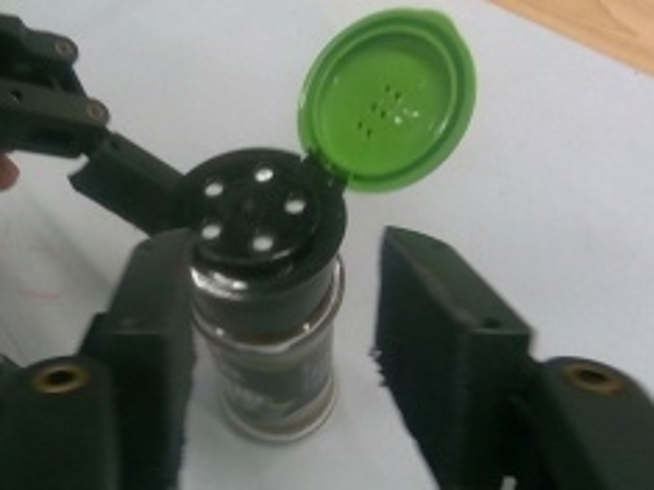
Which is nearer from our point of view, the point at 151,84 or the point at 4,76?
the point at 4,76

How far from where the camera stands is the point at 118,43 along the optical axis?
0.332m

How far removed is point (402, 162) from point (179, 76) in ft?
0.708

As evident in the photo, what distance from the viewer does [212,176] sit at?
0.132 m

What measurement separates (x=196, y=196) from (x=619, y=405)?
3.48 inches

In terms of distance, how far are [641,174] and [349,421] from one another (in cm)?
16.7

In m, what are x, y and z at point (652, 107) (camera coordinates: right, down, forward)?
(0.146, -0.063, 0.301)

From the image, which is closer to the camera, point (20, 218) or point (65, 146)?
point (65, 146)

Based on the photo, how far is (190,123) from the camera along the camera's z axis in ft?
0.966

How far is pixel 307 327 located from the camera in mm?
146

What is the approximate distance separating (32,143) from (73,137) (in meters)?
0.012

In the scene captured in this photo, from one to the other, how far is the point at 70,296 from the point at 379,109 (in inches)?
6.40

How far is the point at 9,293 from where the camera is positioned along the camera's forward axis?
23.6 centimetres

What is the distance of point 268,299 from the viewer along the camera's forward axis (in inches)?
4.96

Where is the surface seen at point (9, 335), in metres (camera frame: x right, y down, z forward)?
(-0.126, 0.036, 0.225)

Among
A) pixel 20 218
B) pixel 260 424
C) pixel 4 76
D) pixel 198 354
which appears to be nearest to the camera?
pixel 4 76

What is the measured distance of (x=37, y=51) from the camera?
16.5 cm

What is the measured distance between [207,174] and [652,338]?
0.180 meters

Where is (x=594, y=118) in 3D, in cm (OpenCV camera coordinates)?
(12.0, -5.8, 29.7)

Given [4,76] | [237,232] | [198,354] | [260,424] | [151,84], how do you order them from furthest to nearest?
1. [151,84]
2. [198,354]
3. [260,424]
4. [4,76]
5. [237,232]

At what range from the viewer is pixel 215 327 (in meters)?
0.137

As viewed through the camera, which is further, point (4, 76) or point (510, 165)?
point (510, 165)

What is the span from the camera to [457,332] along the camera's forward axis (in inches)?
3.02
